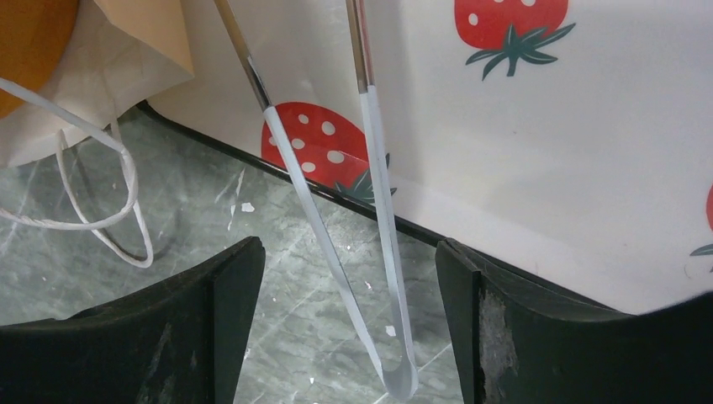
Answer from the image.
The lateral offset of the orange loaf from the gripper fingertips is 18.8 cm left.
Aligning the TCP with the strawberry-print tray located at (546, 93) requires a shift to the right.
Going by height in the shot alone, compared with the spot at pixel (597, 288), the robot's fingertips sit higher.
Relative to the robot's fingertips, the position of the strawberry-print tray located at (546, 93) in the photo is higher.
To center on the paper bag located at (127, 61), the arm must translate left.
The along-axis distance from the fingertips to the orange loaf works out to 13.6 cm.
